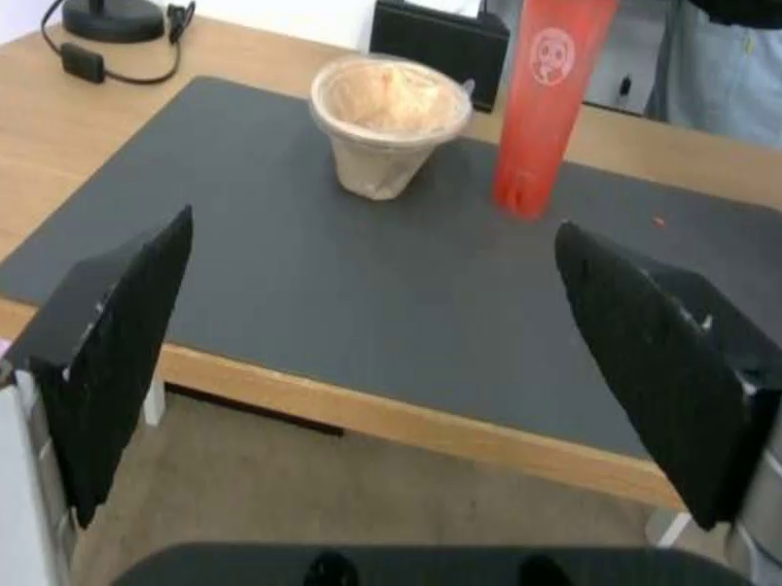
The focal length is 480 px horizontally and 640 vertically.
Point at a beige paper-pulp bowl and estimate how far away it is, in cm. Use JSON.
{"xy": [386, 111], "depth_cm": 54.0}
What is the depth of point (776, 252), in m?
0.506
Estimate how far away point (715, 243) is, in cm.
49.8
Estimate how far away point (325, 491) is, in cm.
116.7
